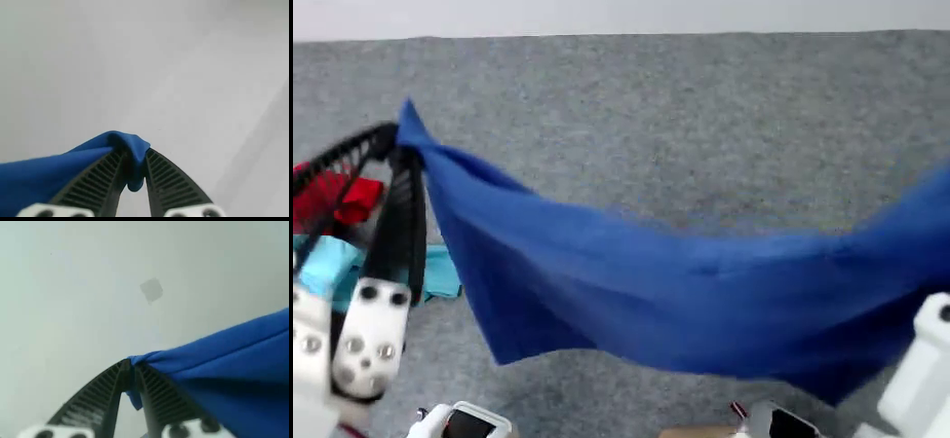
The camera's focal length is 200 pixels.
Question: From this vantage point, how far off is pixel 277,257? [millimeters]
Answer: 665

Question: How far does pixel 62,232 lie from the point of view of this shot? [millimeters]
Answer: 577

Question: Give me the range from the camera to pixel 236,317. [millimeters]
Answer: 668

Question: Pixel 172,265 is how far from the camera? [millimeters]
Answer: 610

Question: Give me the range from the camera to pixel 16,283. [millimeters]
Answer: 571

